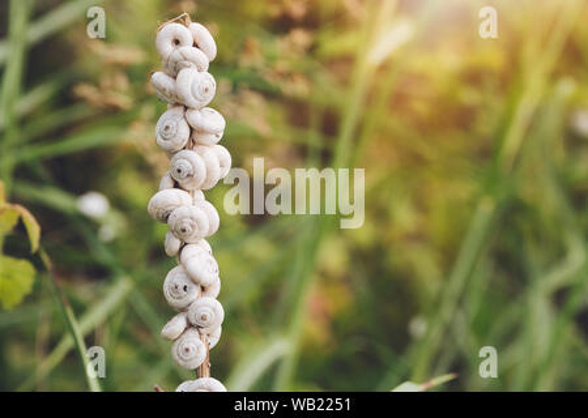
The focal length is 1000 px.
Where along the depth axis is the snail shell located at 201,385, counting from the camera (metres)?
0.311 metres
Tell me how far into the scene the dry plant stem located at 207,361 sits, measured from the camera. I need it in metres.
0.320 metres
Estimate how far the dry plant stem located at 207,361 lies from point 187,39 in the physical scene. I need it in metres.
0.103 metres
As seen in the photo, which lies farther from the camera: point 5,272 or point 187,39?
Point 5,272
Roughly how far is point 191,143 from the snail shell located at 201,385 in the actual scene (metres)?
0.076 metres
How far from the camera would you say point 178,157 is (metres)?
0.311 metres
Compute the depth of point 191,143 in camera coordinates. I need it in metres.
0.317 metres
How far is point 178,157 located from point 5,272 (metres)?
0.155 metres
